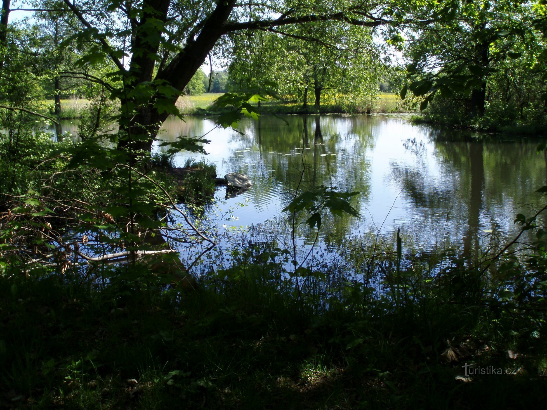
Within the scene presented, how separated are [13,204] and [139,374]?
569 centimetres

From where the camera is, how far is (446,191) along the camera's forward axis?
35.2 ft

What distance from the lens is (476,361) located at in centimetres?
246

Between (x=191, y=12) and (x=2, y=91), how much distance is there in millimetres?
4658

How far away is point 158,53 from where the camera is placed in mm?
10691

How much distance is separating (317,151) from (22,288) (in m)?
15.2

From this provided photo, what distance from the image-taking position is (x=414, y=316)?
9.29ft

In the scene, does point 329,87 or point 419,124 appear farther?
point 419,124

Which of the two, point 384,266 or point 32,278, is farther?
point 384,266

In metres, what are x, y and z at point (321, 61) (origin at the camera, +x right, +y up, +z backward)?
(1.30, 3.90, -11.19)

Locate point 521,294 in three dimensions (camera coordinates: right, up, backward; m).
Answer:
(1.91, -0.69, -3.20)

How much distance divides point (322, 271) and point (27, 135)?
19.9 feet

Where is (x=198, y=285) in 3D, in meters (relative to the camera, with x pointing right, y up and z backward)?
(-0.75, -0.80, -4.17)

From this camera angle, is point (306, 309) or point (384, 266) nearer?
point (306, 309)

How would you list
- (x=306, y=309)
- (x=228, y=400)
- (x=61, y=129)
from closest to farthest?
1. (x=228, y=400)
2. (x=306, y=309)
3. (x=61, y=129)

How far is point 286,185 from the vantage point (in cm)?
1173

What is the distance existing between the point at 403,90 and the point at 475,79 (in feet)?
1.69

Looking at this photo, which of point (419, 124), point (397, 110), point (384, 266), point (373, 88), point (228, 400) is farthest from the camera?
point (397, 110)

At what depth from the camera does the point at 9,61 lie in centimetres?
756

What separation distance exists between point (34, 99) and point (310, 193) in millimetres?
7320

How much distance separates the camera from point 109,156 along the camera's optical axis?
3459mm

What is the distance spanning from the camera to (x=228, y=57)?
37.9ft

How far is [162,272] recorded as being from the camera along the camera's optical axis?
400cm
